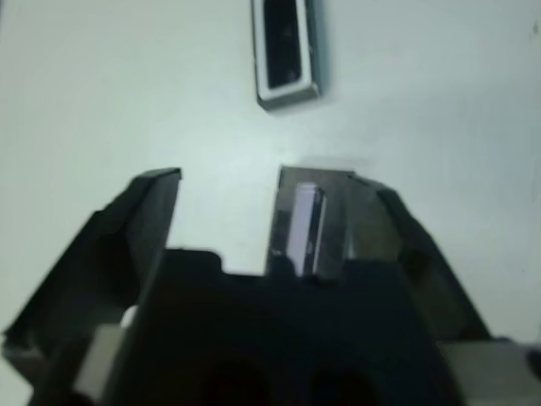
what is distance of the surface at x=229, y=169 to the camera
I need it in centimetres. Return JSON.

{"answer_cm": 26.3}

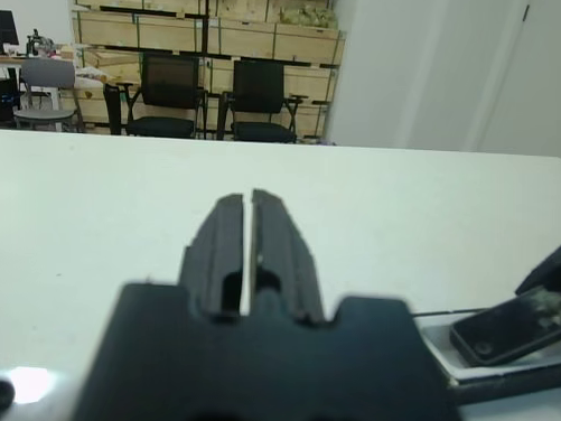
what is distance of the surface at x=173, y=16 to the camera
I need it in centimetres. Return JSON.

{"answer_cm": 257.2}

